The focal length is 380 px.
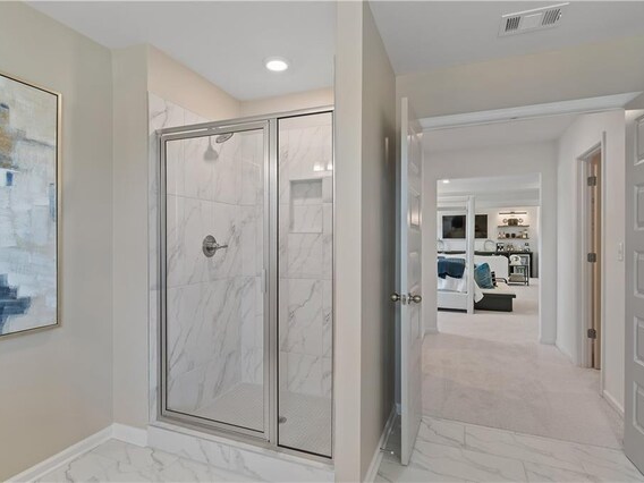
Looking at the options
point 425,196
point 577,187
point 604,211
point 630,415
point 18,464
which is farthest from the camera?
point 425,196

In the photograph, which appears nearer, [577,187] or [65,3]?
[65,3]

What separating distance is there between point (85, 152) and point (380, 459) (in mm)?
2454

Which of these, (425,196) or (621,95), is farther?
(425,196)

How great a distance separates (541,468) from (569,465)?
0.58 ft

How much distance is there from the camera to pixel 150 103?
7.43 ft

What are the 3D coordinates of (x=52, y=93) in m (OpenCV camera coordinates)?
(-1.44, -0.79, 1.95)

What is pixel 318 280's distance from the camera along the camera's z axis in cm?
264

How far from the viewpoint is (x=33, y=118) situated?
73.3 inches

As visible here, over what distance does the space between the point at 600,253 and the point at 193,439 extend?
13.0ft

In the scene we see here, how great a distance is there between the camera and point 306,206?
8.43 feet

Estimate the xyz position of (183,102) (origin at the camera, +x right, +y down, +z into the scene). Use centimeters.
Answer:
(-96, -95, 255)

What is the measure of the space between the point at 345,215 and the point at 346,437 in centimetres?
105

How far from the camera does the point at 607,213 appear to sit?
3167mm

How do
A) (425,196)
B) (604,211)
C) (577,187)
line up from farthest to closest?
(425,196) > (577,187) > (604,211)

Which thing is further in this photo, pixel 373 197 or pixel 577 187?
pixel 577 187

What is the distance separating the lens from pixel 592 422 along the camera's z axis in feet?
8.75

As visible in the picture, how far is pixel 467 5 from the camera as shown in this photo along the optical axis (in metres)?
1.92

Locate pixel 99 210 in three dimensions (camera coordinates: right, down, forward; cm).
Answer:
(-136, -19, 224)

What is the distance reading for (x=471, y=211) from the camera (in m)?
5.84

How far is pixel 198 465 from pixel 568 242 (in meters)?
4.10

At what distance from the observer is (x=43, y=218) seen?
6.25ft

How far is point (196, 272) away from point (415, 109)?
6.33 feet
